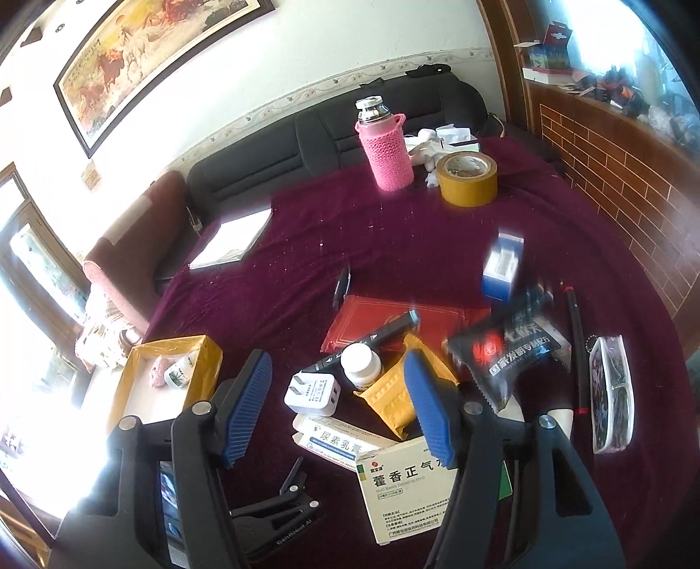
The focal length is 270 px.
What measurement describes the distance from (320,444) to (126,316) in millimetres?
1541

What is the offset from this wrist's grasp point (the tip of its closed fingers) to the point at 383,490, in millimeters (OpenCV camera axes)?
(29, 94, 5)

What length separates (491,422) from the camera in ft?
0.214

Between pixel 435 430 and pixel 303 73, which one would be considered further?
pixel 303 73

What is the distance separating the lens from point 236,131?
1.417 meters

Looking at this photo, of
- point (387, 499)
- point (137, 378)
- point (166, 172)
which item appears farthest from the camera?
point (166, 172)

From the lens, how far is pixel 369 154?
443 millimetres

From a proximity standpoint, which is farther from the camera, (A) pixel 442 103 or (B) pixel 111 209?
(B) pixel 111 209

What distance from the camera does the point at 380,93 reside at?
1130mm

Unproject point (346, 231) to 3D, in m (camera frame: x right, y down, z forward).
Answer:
(0.016, -0.094, 0.447)

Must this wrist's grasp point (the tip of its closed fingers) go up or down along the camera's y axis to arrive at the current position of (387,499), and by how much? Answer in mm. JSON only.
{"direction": "down", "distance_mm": 99}

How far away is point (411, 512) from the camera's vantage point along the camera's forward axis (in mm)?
122

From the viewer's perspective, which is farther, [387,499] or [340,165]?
[340,165]

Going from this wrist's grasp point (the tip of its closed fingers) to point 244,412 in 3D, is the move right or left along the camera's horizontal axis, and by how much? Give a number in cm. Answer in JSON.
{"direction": "left", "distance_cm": 3.2}

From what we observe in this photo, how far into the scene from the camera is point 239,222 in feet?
2.094

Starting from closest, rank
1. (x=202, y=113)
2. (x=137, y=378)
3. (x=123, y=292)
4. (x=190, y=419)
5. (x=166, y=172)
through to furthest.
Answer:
1. (x=190, y=419)
2. (x=137, y=378)
3. (x=123, y=292)
4. (x=202, y=113)
5. (x=166, y=172)

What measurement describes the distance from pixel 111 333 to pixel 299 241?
1.714 metres

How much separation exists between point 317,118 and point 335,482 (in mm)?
1481

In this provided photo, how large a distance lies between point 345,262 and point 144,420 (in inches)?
16.52

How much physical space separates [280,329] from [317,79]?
151.6cm

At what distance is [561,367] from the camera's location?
0.588 ft

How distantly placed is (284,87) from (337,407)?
1.653m

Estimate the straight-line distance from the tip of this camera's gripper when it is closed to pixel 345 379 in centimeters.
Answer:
15.1

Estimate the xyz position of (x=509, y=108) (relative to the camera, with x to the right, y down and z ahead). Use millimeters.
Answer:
(948, -983, 1005)

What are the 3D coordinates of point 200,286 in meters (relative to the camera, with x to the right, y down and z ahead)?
(-0.287, -0.001, 0.516)

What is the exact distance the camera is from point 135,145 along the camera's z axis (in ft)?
4.449

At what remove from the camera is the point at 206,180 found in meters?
1.429
